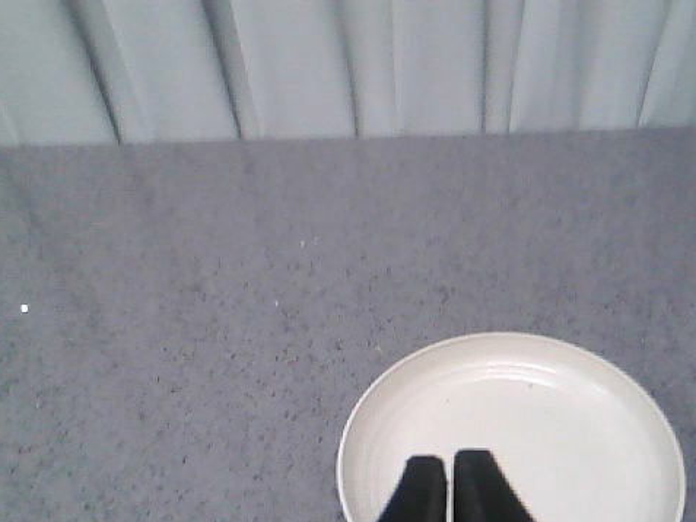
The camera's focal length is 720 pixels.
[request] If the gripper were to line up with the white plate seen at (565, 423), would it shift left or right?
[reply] Right.
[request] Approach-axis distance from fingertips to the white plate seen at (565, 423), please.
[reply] 29.9 cm.
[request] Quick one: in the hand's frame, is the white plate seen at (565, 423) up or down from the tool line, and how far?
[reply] 15.8 cm down.
